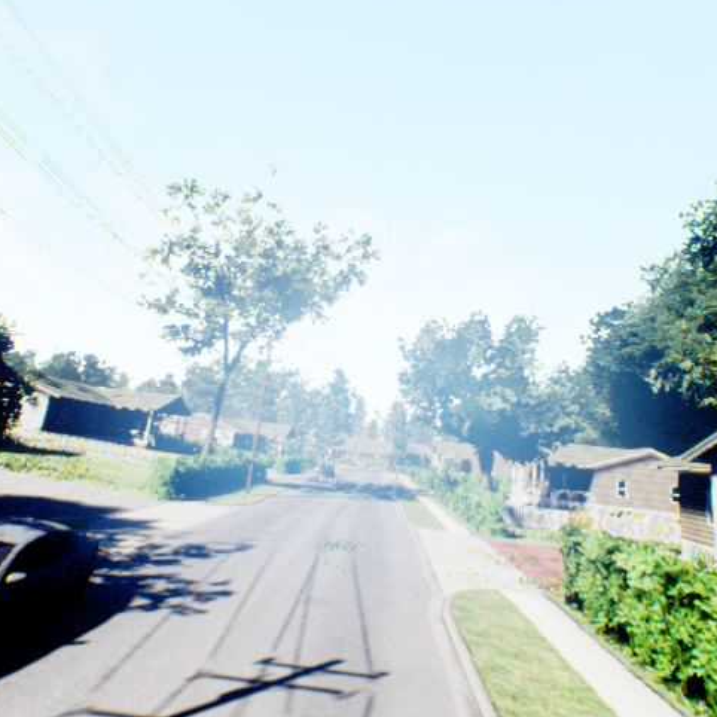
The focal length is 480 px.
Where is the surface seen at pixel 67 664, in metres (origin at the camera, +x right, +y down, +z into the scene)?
(-4.39, 4.62, 7.54)

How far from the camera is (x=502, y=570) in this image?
55.8ft

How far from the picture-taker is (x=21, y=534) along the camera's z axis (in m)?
8.48

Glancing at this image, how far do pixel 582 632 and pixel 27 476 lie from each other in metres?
25.6

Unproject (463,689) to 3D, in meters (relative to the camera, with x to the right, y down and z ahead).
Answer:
(1.73, 5.42, 7.99)

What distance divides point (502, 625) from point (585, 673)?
2.32 metres

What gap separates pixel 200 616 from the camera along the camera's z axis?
32.7 ft

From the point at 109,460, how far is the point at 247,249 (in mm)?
20372

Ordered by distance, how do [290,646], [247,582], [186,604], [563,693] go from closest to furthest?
[563,693] < [290,646] < [186,604] < [247,582]

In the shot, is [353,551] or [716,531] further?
[353,551]

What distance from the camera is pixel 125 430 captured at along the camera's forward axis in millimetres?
54159

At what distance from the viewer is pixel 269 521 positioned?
22.4m

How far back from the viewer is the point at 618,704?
7740mm

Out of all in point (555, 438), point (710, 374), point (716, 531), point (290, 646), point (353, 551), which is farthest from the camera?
point (710, 374)

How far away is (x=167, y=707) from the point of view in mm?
6642

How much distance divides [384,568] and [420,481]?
1841 inches

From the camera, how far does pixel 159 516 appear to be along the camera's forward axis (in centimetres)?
2034

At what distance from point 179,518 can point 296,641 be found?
12985 mm

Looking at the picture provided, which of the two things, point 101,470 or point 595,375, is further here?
point 595,375

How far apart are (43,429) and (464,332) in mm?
38742

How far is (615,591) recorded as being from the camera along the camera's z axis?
35.5ft

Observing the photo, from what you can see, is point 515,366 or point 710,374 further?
point 710,374

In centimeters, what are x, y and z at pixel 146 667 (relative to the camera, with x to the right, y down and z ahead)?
(-327, 477, 768)
